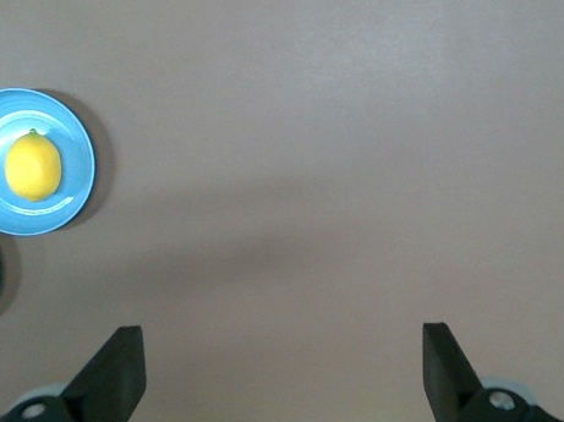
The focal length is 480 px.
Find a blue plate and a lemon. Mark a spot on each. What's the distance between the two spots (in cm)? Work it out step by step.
Blue plate: at (4, 114), depth ≈ 63.4 cm
Lemon: at (32, 168), depth ≈ 58.9 cm
Gap across the image ≈ 9.7 cm
Depth gap = 63.4 − 58.9 = 4.5 cm
Total distance = √(gap across the image² + depth gap²) = √(9.7² + 4.5²) = 10.7 cm
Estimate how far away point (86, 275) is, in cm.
66.9
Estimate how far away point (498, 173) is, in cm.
64.9
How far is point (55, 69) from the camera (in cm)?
63.4
